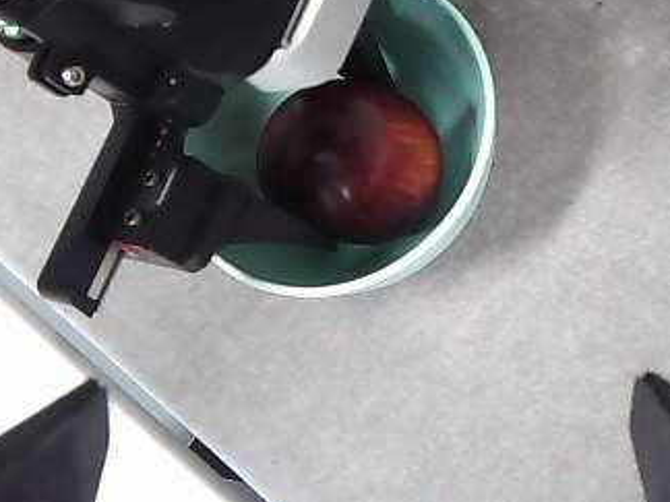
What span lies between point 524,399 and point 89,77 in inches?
7.30

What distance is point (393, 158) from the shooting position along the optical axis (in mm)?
312

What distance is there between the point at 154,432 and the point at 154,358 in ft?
0.096

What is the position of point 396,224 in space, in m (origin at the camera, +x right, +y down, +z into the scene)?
(0.021, -0.009, 0.325)

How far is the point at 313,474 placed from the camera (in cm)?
34.9

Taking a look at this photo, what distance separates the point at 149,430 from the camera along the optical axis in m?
0.380

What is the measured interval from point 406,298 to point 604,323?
0.240ft

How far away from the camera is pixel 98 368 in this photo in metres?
0.401

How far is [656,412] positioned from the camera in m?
0.112

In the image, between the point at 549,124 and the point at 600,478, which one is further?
the point at 549,124

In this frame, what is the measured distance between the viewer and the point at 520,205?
34.3 cm

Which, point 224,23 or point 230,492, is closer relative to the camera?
point 224,23

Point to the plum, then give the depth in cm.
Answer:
(356, 160), 30.9 cm

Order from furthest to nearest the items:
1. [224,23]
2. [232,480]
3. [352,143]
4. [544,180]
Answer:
[232,480] → [544,180] → [352,143] → [224,23]

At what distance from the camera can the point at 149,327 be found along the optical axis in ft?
1.278

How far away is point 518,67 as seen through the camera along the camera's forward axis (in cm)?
35.6

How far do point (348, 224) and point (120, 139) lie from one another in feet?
0.316

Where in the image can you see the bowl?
[460, 81]

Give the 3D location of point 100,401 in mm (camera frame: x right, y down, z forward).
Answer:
(-30, 19, 123)
